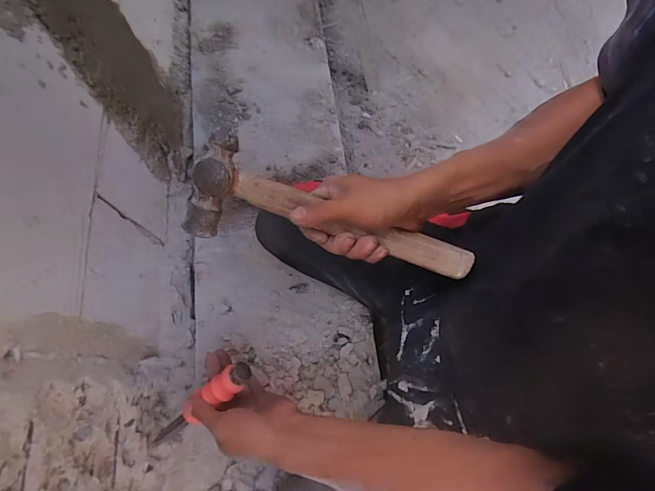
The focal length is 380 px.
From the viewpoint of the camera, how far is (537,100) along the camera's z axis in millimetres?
946

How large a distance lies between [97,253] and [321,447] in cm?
35.6

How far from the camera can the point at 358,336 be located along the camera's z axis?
0.637m

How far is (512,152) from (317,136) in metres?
0.469

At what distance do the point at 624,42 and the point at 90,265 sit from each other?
58.1cm

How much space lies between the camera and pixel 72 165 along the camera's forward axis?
0.444 m

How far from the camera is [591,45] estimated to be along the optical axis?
0.937 metres

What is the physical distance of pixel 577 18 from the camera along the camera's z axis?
37.98 inches

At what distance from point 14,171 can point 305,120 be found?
1.747 feet

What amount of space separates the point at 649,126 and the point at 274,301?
546 mm

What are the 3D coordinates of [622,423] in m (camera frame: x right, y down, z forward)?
(0.163, 0.098, 0.208)

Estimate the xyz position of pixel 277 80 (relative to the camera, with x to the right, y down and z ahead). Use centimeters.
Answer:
(-10.8, -35.8, 81.8)

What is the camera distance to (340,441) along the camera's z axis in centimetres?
37.1

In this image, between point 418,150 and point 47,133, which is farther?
point 418,150

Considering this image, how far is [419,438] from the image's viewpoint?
14.18 inches

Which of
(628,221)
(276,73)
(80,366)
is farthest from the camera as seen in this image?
(276,73)

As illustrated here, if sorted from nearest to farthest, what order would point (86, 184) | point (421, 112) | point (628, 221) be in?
1. point (628, 221)
2. point (86, 184)
3. point (421, 112)

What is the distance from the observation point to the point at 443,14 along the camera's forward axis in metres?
1.031

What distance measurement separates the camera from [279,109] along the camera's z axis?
0.799 m

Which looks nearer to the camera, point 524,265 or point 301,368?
point 524,265

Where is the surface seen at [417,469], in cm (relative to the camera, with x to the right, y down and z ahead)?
(8.0, 20.1, 33.5)

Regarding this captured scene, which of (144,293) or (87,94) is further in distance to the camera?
(144,293)

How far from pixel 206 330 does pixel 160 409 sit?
0.437ft
